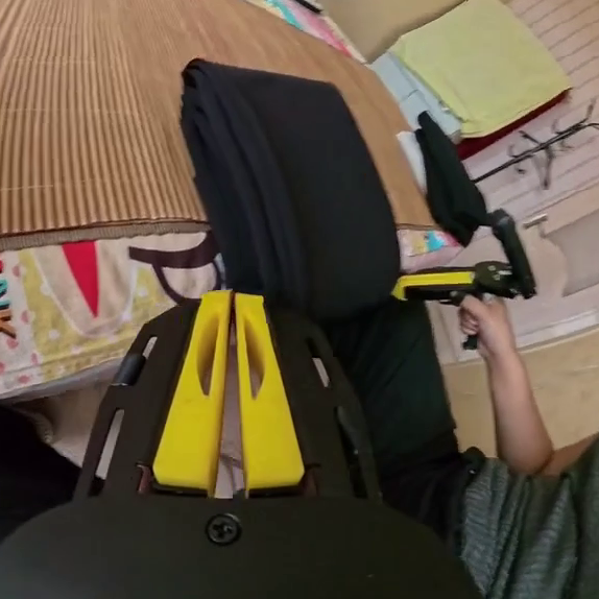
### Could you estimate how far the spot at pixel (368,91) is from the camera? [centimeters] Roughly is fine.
Roughly 104 cm

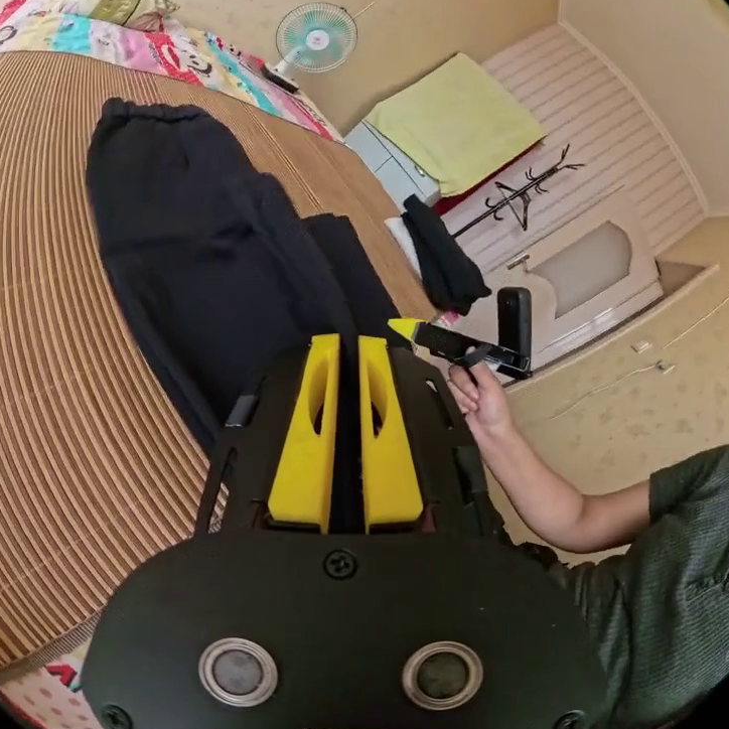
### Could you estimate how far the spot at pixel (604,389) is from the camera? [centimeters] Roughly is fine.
Roughly 118 cm

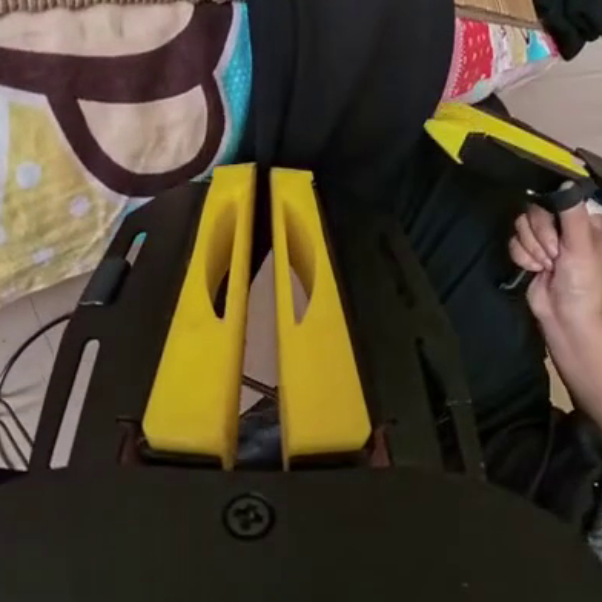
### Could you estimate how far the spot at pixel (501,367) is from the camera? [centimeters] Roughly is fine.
Roughly 49 cm

